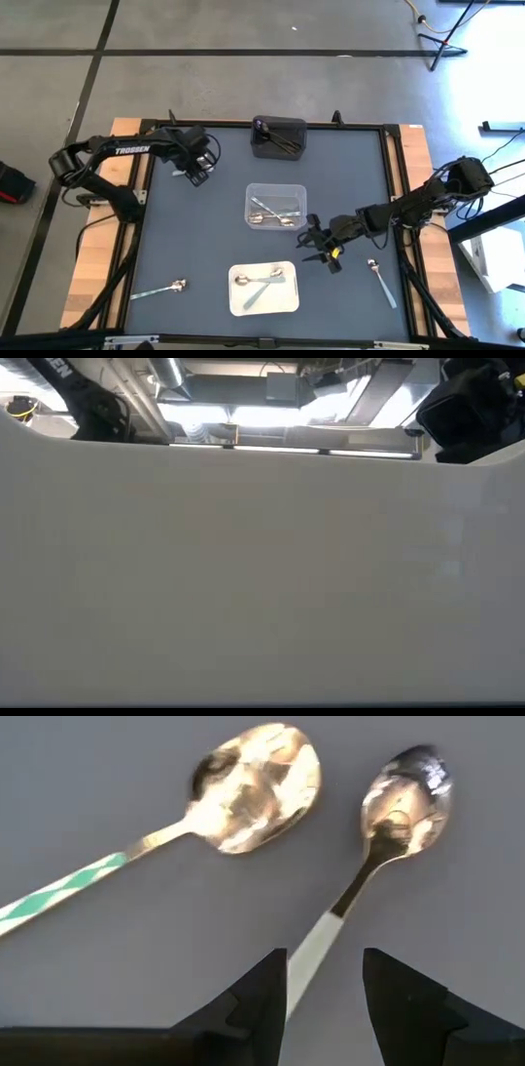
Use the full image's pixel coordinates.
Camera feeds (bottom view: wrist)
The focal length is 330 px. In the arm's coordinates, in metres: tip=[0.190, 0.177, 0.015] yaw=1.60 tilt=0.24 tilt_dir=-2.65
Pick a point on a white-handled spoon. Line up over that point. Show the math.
White-handled spoon: at (372, 859)
Where the gripper would land: (324, 949)
Offset right in the picture ≈ 0.017 m
Offset up in the picture ≈ 0.034 m
Picture right, in the arm's axes = (cos(yaw), sin(yaw)) = (cos(1.60), sin(1.60)) = (-0.029, 1.000)
Picture up, in the arm's axes = (-sin(yaw), cos(yaw)) = (-1.000, -0.029)
Move = offset right × picture right + offset up × picture up = 0.017 × (-0.029, 1.000) + 0.034 × (-1.000, -0.029) = (-0.034, 0.016) m
Target = tip + move = (0.190, 0.177) + (-0.034, 0.016) = (0.156, 0.193) m
Length of the move = √((-0.034)² + 0.016²) = 0.038 m
Lined up already (within 0.02 m)? 0.038 ≥ 0.02, so no
